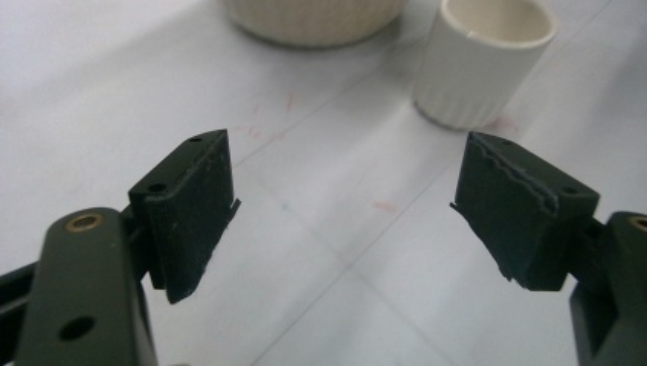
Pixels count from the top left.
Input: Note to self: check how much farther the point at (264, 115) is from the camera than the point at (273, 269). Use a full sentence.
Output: The range offset of the point at (264, 115) beyond the point at (273, 269) is 5.8 cm.
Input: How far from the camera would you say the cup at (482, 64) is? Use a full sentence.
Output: The cup at (482, 64) is at a depth of 18.0 cm.
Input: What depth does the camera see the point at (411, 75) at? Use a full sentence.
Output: From where the picture was taken, the point at (411, 75) is about 25.8 cm away.
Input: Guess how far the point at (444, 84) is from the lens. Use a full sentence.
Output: From the lens, the point at (444, 84) is about 20.2 cm away.
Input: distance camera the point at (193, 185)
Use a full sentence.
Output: Along the camera's viewing axis, the point at (193, 185) is 8.0 cm out.
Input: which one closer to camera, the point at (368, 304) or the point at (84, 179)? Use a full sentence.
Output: Of the point at (368, 304) and the point at (84, 179), the lower depth value goes to the point at (368, 304).
